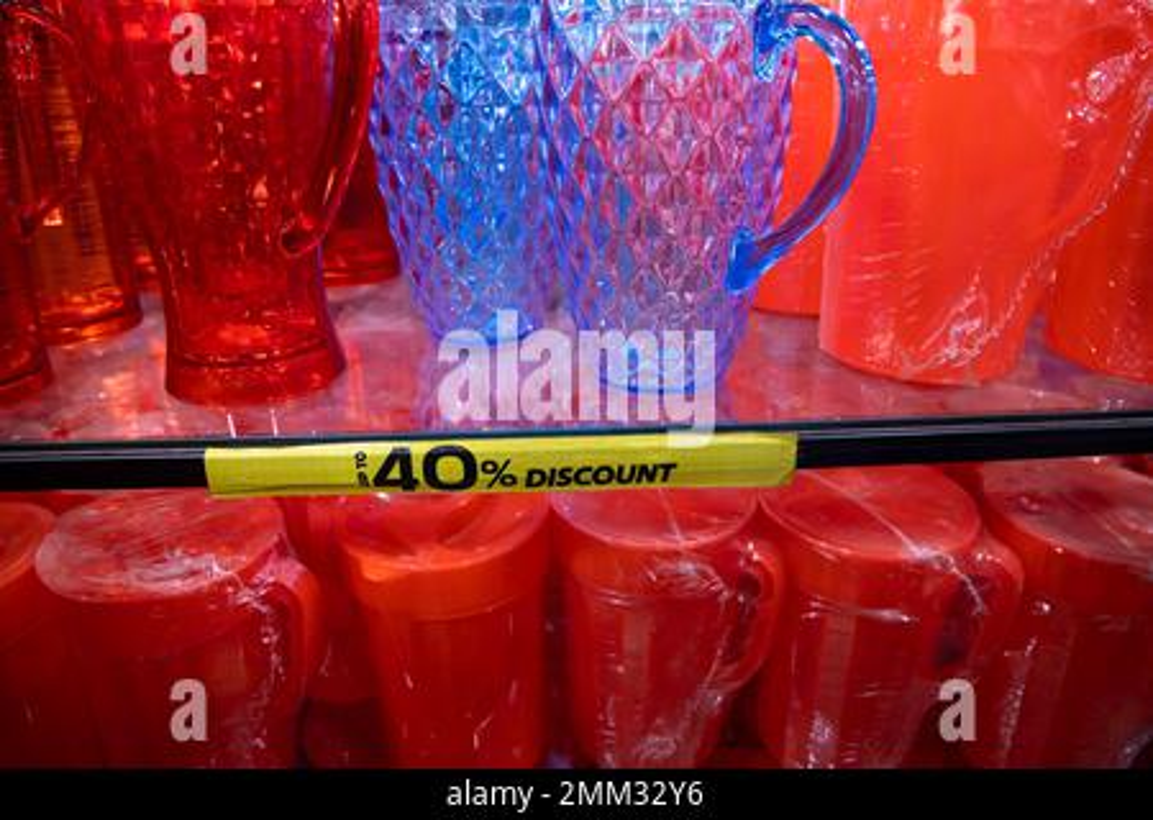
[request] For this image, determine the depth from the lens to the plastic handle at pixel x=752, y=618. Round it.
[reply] 64cm
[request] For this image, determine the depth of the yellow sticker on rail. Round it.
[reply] 51cm
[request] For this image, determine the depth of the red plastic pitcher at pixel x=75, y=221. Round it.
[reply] 65cm
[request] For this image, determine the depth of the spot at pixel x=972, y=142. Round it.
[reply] 52cm
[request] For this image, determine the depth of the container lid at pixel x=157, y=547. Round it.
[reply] 62cm
